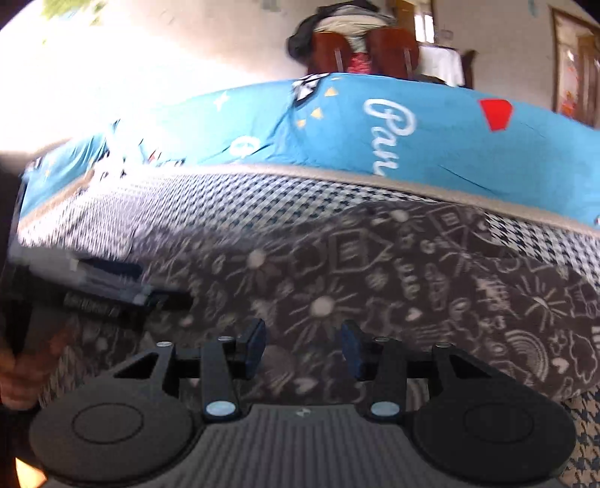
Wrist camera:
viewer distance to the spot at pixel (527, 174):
305 mm
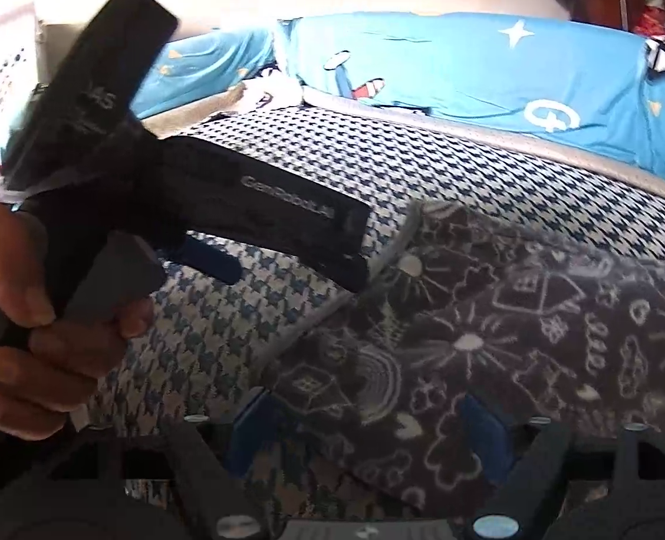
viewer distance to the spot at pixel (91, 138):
121 mm
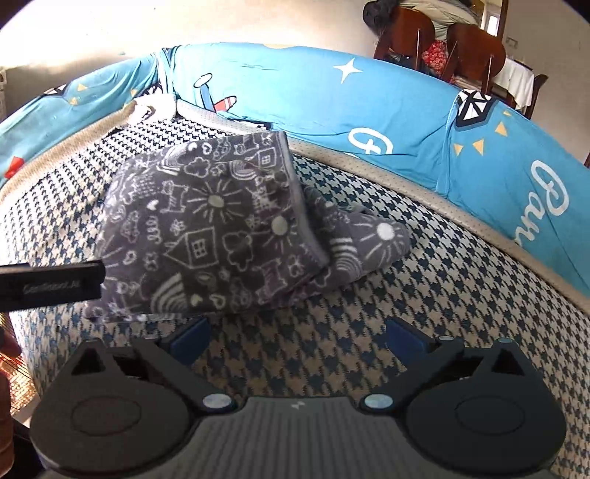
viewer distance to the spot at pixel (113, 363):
62 mm
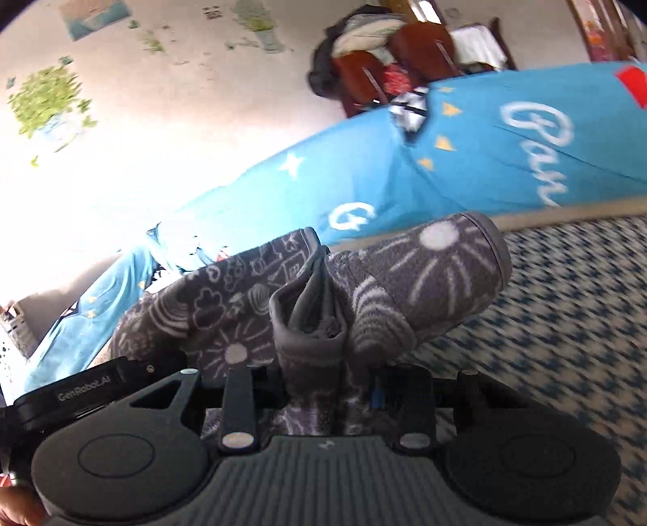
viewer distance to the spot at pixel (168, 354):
159 mm
